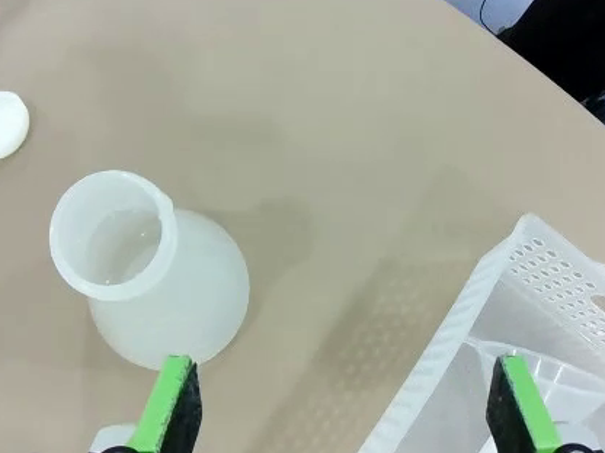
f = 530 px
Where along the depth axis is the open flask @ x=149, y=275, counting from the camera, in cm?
18.1 cm.
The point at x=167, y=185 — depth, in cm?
36.0 cm.
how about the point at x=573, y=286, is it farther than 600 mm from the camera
No.
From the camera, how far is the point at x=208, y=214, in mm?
358 mm.
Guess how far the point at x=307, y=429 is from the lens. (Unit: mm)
331 mm.
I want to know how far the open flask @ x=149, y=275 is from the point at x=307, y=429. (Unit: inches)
7.8 in.
